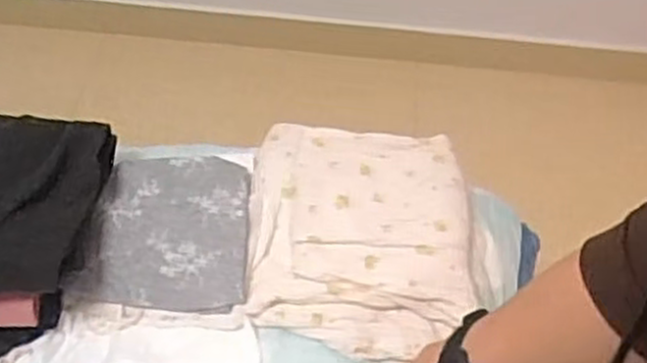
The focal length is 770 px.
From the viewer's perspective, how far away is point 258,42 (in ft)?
6.130

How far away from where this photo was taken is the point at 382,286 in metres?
0.870

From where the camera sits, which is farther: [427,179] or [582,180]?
[582,180]

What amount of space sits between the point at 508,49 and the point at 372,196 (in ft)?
3.238

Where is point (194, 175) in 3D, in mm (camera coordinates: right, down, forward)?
(-154, -9, 932)

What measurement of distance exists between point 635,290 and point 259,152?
0.622 metres

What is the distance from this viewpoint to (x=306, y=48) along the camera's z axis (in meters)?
1.860

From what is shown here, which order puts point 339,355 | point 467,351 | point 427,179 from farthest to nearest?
point 427,179 → point 339,355 → point 467,351

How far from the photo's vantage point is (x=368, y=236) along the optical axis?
89.5cm

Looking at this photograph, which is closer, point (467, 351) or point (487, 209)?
point (467, 351)

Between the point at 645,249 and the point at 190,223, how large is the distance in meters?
0.567

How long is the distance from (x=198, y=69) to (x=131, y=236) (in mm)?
1085

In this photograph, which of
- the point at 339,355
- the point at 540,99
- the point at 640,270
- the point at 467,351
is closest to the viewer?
the point at 640,270

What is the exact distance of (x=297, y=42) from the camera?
185.8 centimetres

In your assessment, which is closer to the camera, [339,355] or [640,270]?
[640,270]

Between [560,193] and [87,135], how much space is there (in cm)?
136.2

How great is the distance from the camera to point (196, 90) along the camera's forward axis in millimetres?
1947

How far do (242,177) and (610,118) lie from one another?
3.969 ft

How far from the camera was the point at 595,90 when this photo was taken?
1.809 m

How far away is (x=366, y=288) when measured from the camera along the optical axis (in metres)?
0.870

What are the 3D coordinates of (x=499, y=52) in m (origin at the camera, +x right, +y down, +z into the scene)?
(0.415, -0.305, 1.794)

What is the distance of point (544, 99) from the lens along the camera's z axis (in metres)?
1.846

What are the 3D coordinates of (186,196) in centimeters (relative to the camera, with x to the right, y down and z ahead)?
(-16.1, 1.7, 91.3)
